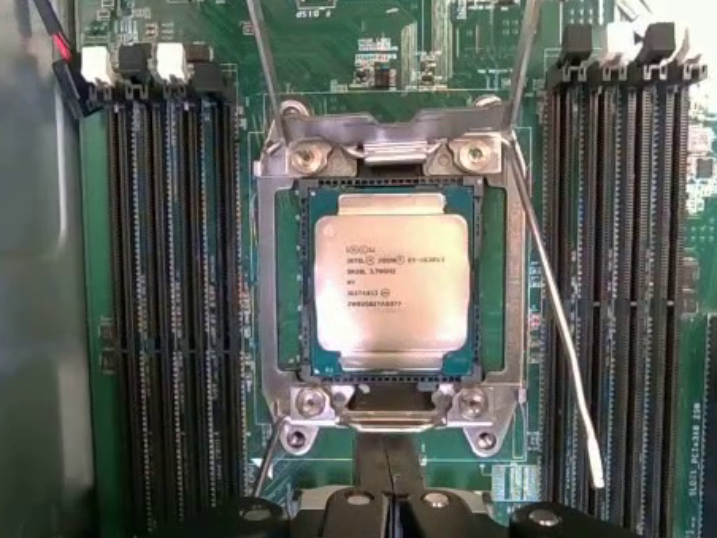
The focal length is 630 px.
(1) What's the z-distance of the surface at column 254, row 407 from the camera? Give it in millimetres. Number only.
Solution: 185
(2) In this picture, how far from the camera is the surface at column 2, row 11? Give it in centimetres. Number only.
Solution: 14.7
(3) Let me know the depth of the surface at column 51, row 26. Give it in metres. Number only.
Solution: 0.164
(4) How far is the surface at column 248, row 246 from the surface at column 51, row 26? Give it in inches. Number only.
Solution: 3.1
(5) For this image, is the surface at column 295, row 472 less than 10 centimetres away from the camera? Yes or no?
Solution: No
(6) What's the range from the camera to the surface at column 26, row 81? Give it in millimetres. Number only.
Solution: 158
